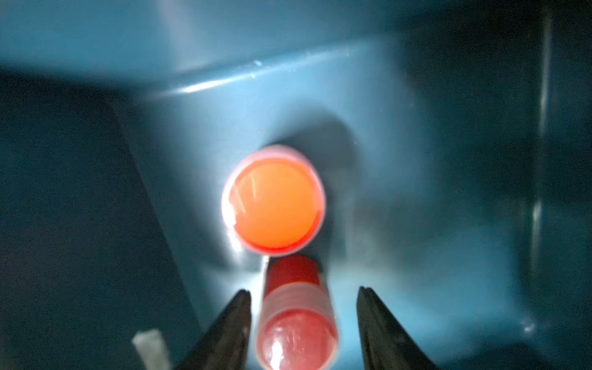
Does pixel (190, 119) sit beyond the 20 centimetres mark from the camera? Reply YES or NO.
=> NO.
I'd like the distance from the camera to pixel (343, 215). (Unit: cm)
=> Approx. 11.4 centimetres.
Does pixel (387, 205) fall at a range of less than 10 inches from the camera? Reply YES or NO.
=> YES.
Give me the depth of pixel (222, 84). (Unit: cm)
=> Approx. 9.2 centimetres.
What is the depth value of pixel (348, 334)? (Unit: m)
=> Approx. 0.131 metres.
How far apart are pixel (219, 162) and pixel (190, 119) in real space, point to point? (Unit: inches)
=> Approx. 0.8 inches.
